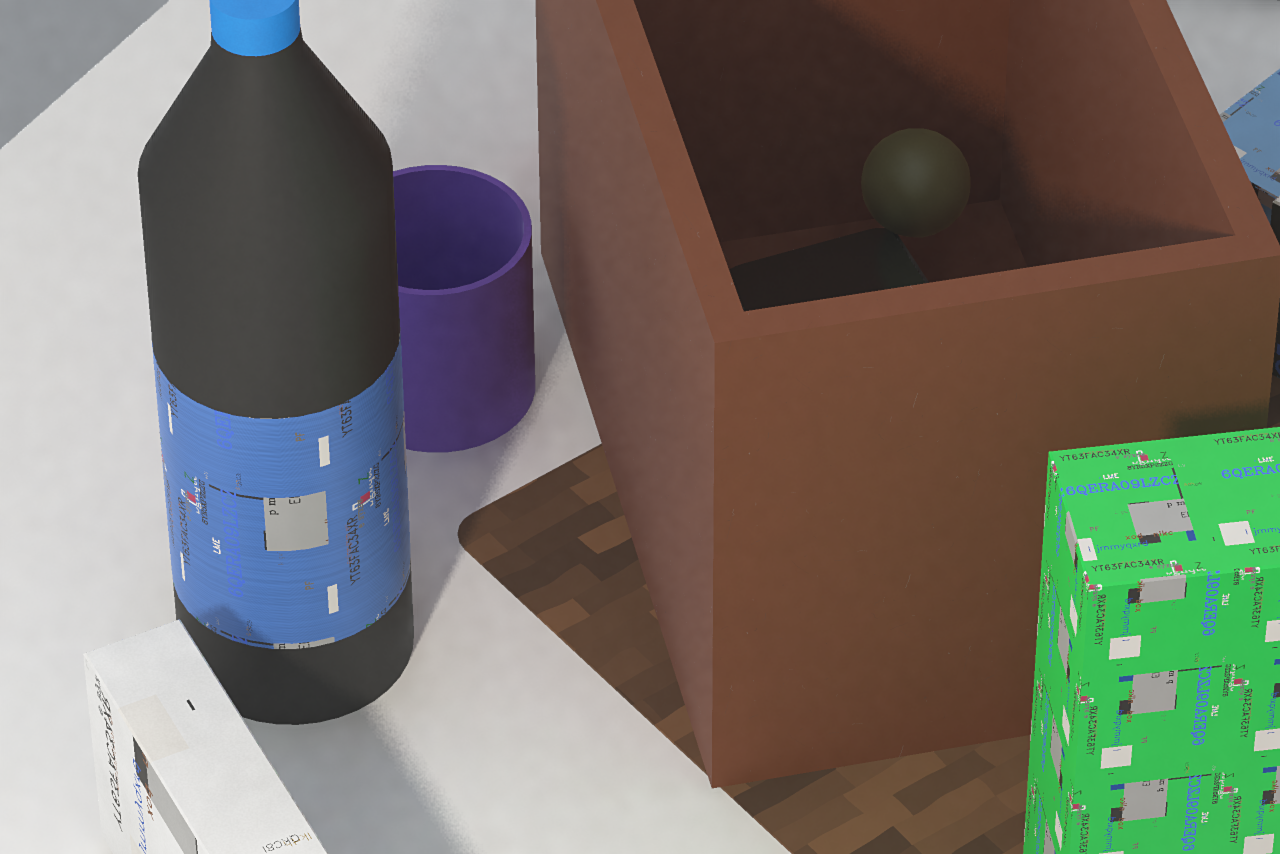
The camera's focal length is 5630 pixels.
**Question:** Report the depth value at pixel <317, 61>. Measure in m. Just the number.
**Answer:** 1.91

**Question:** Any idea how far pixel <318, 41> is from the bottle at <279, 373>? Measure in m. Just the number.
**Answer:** 0.43

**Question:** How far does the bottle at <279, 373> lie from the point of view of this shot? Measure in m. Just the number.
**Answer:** 1.95

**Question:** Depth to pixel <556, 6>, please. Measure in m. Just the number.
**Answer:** 2.12

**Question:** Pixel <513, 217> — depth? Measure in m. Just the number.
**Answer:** 2.17

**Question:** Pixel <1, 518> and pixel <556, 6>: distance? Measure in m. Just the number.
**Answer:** 0.29

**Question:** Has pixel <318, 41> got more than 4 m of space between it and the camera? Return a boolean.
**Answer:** false

